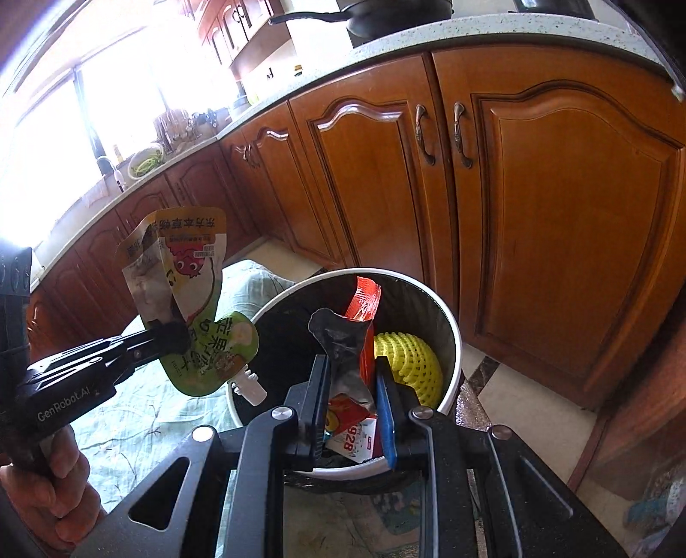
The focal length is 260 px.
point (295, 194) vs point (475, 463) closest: point (475, 463)
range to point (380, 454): 190 millimeters
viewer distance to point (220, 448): 65 millimeters
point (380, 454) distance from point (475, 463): 153 millimeters
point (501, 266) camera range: 449 millimeters
